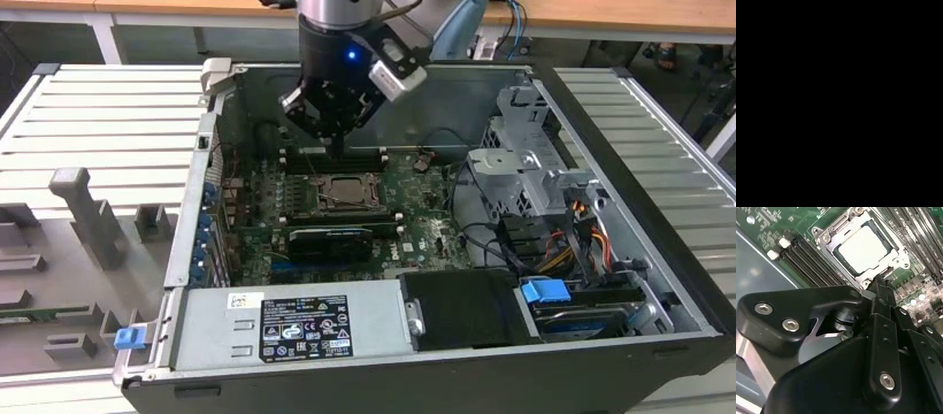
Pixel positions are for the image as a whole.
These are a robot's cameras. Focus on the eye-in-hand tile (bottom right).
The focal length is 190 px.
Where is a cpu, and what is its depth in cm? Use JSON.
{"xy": [863, 249], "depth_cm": 20.6}
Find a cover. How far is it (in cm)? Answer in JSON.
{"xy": [896, 257], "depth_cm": 21.5}
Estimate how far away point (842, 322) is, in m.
0.11
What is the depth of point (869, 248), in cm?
20.6
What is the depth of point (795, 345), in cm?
6.7
